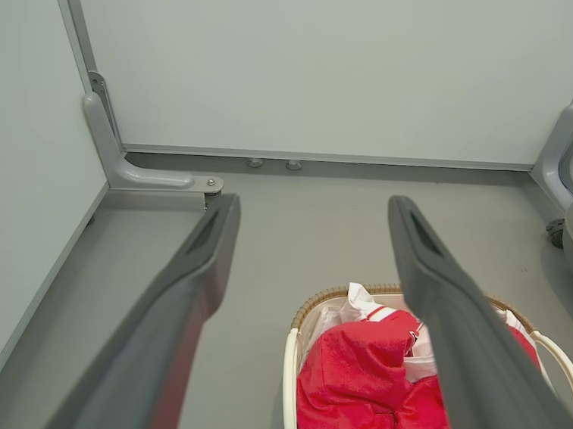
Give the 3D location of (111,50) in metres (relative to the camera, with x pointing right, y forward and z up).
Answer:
(-0.330, 0.704, 0.313)

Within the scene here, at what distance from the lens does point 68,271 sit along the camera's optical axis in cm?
67.7

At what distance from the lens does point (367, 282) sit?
0.68 meters

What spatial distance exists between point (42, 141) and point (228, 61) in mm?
358

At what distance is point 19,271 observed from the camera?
47.9 cm

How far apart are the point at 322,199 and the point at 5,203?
585 millimetres

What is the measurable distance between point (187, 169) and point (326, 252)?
41.2cm

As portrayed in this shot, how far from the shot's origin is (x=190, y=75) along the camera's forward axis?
0.73m

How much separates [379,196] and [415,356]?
511mm

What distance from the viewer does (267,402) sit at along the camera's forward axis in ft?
1.70

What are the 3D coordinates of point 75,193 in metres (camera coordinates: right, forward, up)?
(-0.342, 0.609, 0.035)

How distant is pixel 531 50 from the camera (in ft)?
2.23

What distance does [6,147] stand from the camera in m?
0.45

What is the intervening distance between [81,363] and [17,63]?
1.372 ft

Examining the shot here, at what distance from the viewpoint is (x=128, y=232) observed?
75.4cm

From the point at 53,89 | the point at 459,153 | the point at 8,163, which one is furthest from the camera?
the point at 459,153

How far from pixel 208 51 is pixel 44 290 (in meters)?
0.49

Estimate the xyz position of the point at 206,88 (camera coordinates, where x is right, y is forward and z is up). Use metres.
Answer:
(-0.159, 0.750, 0.257)

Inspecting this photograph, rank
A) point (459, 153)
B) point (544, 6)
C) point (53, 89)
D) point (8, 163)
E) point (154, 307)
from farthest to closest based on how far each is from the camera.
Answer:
point (459, 153) → point (544, 6) → point (53, 89) → point (8, 163) → point (154, 307)

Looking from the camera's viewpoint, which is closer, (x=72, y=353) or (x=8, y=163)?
(x=8, y=163)

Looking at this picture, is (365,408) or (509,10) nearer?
(365,408)

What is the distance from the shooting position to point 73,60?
58.6 centimetres
